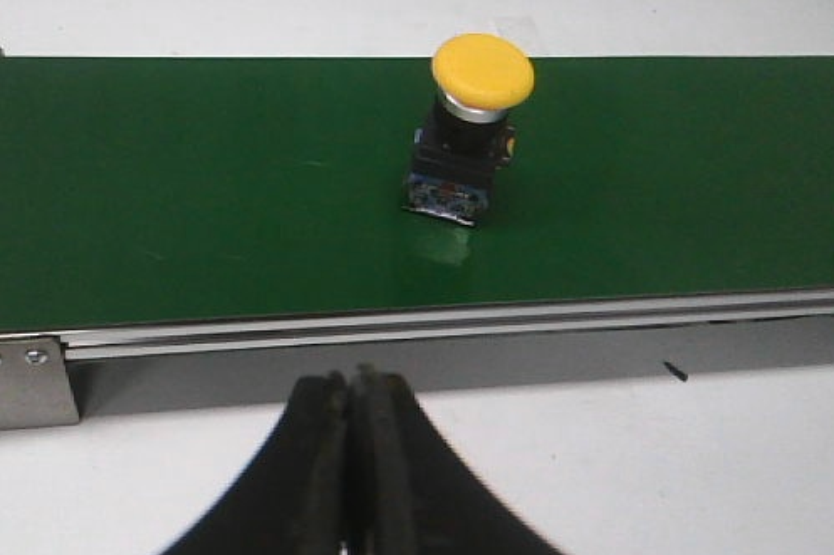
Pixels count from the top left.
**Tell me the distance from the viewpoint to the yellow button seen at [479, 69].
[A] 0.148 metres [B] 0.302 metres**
B

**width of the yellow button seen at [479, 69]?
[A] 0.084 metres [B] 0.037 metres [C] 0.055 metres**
B

